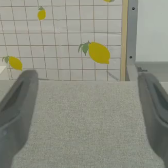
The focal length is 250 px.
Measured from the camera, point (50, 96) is 41.2cm away.
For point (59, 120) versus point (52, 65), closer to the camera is point (59, 120).
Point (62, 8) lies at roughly 88.2cm from the camera.
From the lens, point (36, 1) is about 87.5cm away.
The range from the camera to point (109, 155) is 29.9cm.
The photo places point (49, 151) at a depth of 30.5cm.
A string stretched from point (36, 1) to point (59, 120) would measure 63.5cm.
